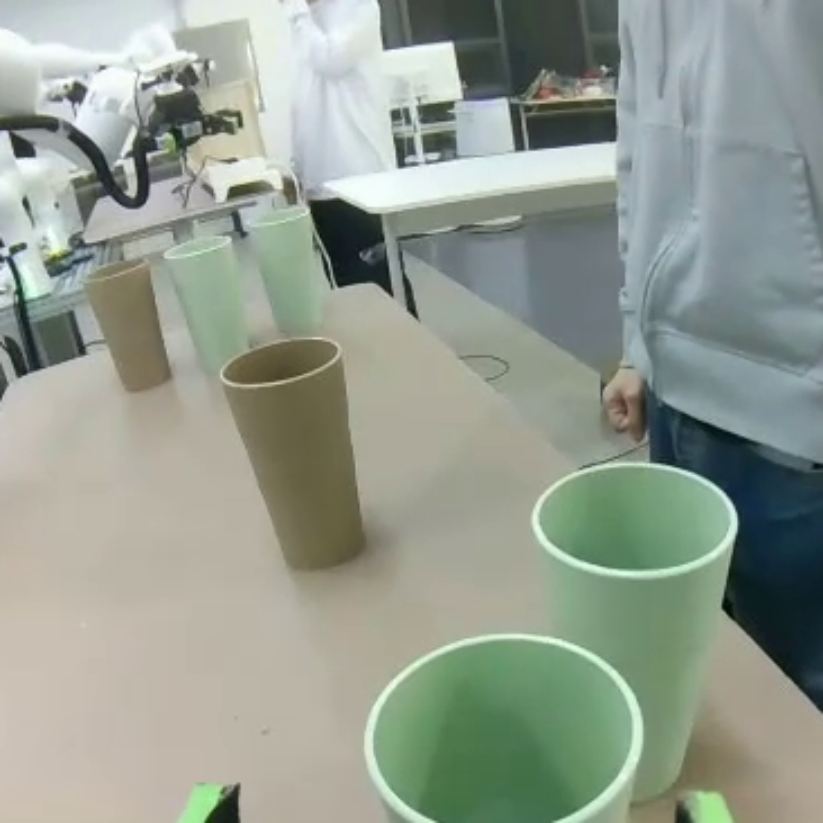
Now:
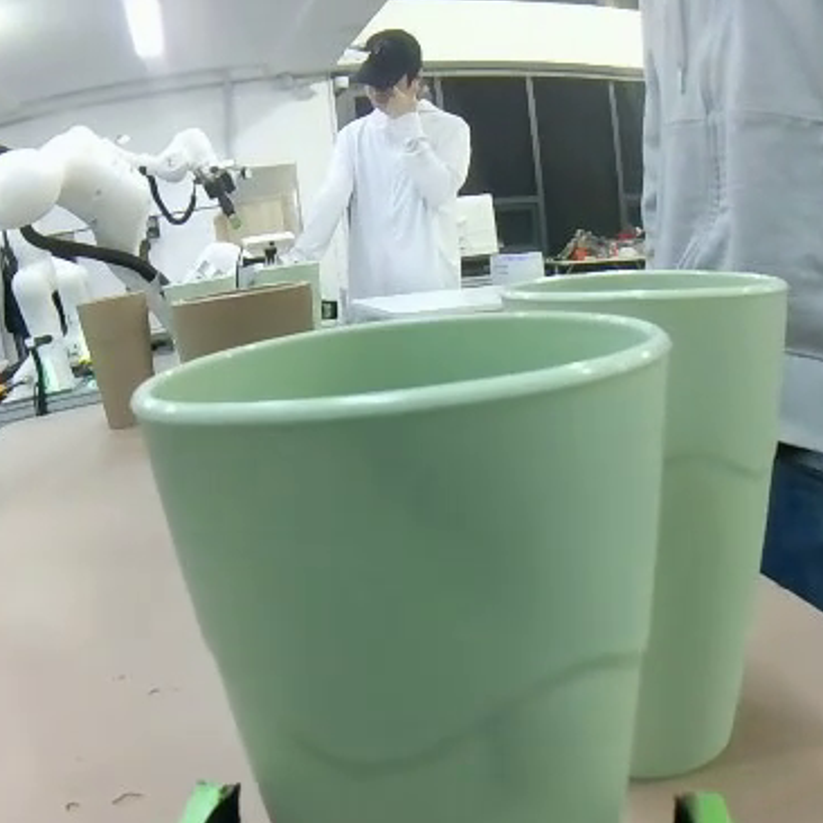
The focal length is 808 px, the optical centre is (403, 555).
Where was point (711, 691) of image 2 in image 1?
[658, 765]
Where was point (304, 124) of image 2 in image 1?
out of view
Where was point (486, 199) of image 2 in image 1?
[447, 46]
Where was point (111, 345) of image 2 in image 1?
[118, 319]
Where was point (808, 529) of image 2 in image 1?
[759, 509]
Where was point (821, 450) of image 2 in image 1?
[772, 445]
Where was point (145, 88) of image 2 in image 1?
out of view
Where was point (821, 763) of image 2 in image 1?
[733, 798]
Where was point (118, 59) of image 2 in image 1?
out of view
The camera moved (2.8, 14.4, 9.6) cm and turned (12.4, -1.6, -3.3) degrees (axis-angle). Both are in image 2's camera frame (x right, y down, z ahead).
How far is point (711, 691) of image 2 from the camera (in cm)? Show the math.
Match in image 1: (658, 765)
Lens distortion: too large to triangulate
Depth ≈ 24.2 cm
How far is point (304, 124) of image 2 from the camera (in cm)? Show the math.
Match in image 1: out of view, so can't triangulate
Depth ≈ 574.9 cm
